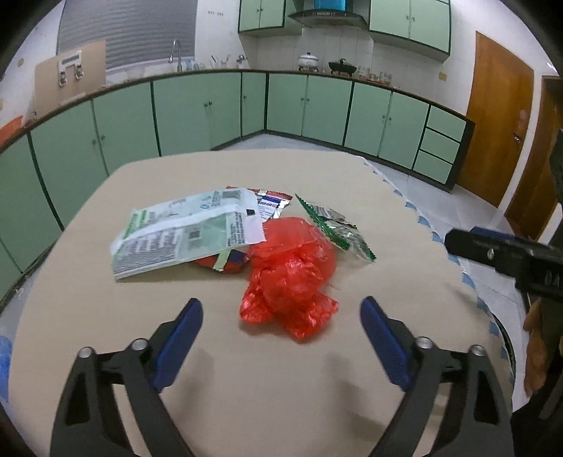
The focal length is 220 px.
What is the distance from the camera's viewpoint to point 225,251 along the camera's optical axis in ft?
0.599

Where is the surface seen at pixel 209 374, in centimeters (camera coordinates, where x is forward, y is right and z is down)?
(11.9, -4.8, 9.1)

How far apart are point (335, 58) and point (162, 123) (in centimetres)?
198.3

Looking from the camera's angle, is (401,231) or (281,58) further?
(281,58)

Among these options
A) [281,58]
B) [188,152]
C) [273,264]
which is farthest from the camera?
[281,58]

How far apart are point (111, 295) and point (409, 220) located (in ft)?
1.202

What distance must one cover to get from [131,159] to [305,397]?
1.554 metres

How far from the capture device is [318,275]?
0.141 metres

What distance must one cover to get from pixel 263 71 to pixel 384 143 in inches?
56.15

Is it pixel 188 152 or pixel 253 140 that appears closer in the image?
pixel 188 152

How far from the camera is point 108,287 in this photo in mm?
157

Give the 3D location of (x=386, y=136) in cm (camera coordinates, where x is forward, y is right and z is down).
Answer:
(166.0, 96.8, -94.6)

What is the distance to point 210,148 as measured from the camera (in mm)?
1702

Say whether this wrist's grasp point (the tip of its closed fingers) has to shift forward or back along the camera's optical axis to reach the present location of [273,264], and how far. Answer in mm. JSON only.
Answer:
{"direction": "forward", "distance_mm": 20}

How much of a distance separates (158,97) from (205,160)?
1246mm

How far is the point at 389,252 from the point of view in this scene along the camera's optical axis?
218 mm

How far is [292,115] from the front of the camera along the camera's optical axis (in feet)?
6.584

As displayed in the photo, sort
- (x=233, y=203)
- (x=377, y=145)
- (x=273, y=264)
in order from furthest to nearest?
1. (x=377, y=145)
2. (x=233, y=203)
3. (x=273, y=264)

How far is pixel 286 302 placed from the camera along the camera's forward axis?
0.138 m

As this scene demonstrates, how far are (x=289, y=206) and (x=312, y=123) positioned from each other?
6.767ft

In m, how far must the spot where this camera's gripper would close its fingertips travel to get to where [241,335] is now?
0.048

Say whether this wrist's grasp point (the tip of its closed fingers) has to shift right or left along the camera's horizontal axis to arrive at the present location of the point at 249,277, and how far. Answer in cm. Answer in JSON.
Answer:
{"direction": "left", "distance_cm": 2.8}

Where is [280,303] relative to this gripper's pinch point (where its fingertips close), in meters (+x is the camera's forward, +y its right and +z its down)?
(0.010, -0.001, 0.008)

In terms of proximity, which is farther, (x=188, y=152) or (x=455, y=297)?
(x=188, y=152)

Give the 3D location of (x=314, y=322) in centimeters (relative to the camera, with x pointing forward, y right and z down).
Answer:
(14.2, 2.3, 5.8)

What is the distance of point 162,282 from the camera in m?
0.172

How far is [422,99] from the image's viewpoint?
4.125 feet
